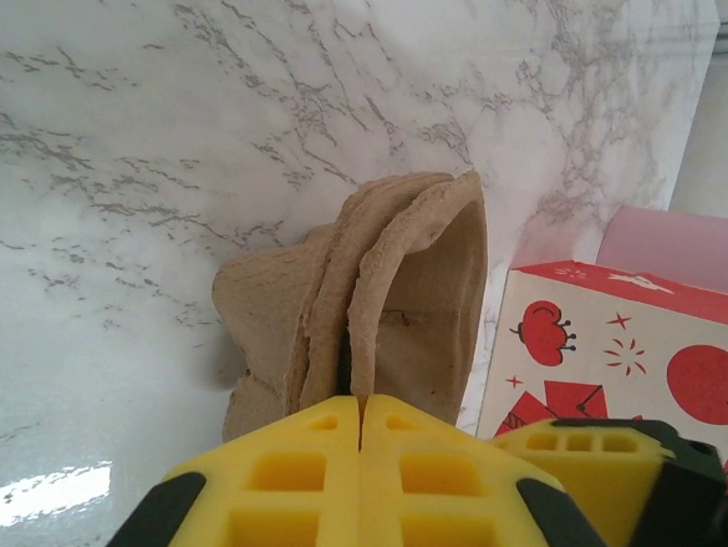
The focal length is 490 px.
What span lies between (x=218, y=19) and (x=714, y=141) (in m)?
0.693

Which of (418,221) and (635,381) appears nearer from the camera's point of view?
(418,221)

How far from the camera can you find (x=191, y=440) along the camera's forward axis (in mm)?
154

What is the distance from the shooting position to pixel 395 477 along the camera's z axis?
65 millimetres

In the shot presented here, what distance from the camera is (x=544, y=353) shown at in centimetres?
28.6

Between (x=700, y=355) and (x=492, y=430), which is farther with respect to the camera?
(x=492, y=430)

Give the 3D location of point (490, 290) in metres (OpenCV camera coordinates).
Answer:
(0.074, 0.010, 0.285)

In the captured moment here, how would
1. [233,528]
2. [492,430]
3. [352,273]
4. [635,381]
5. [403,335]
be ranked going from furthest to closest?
[492,430], [635,381], [403,335], [352,273], [233,528]

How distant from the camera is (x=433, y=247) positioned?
15.8 centimetres

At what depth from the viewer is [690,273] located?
1.242 feet

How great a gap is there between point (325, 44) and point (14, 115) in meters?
0.092

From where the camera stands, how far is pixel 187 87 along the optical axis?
0.416 ft

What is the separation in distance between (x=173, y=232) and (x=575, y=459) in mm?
139

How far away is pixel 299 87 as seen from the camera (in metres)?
0.153

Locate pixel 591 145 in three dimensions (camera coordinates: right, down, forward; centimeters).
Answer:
(16.3, -9.2, 34.9)

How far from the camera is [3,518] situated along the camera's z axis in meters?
0.118

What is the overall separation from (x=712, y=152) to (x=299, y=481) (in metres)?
0.729

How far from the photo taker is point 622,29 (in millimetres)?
342

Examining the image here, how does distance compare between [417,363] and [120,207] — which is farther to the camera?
[417,363]

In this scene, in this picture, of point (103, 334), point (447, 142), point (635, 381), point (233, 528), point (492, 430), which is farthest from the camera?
point (492, 430)

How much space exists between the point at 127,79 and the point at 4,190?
38 mm

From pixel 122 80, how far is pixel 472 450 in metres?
0.112

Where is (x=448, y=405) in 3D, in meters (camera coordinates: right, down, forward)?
(0.030, 0.047, 0.175)
